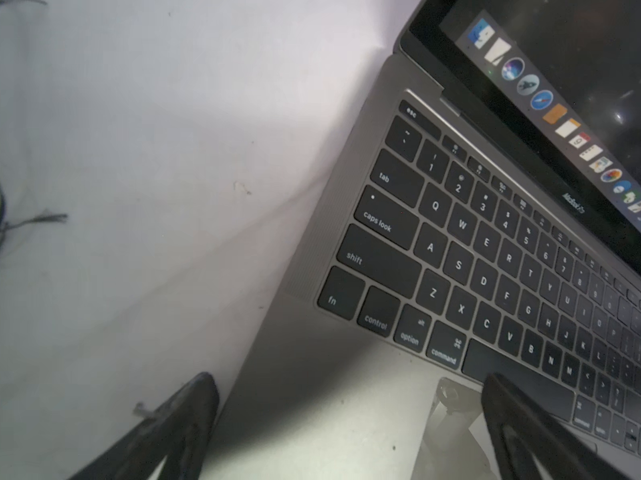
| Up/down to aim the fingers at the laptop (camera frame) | up |
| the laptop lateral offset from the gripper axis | 103 millimetres right |
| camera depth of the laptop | 159 millimetres |
